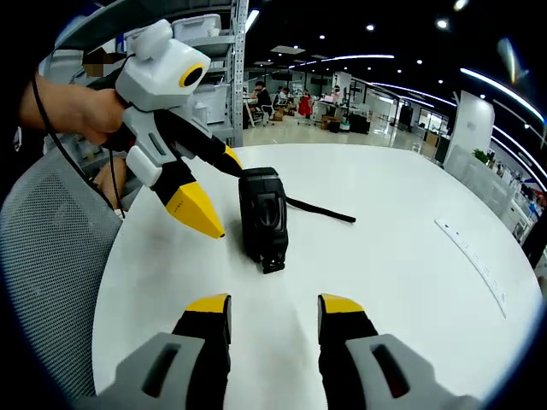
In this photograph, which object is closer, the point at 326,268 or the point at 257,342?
the point at 257,342

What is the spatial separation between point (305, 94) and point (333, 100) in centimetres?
84.7

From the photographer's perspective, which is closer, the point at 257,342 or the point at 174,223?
the point at 257,342

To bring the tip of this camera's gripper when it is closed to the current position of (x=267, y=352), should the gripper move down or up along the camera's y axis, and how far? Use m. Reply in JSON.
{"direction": "down", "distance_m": 0.059}

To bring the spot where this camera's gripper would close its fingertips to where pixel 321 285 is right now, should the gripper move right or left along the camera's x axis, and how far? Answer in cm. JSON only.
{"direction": "right", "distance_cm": 4.6}

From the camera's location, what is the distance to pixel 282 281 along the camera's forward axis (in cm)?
18.3

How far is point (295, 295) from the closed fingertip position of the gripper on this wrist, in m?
0.052

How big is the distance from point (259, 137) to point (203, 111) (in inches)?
99.96

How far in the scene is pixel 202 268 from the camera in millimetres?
188

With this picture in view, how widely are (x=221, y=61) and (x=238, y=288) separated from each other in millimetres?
2233

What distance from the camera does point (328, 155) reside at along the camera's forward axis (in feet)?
1.660

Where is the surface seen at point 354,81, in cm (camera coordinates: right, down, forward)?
(251.9, -417.9, 425.9)

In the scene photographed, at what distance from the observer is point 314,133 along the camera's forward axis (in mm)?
3715

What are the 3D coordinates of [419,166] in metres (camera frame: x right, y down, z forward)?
(0.607, -0.189, 0.567)

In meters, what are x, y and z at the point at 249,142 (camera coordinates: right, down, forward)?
(-0.449, -1.216, 2.967)

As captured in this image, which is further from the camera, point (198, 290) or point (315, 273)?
point (315, 273)

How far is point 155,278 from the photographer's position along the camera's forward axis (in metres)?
0.166

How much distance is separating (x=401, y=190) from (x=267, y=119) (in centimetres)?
421.1

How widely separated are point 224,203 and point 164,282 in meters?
0.161

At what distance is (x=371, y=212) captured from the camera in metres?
0.289

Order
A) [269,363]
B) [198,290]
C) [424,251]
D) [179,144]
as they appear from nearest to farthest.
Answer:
[269,363]
[198,290]
[179,144]
[424,251]

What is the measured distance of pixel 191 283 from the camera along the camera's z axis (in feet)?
0.560

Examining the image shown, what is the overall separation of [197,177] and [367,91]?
6240mm

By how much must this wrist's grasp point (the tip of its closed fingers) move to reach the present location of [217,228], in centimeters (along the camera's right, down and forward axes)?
(-4.9, -4.9, 1.0)

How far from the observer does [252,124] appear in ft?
12.371

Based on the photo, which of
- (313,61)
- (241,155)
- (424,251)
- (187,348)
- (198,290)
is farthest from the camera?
(313,61)

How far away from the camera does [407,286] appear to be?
0.550 ft
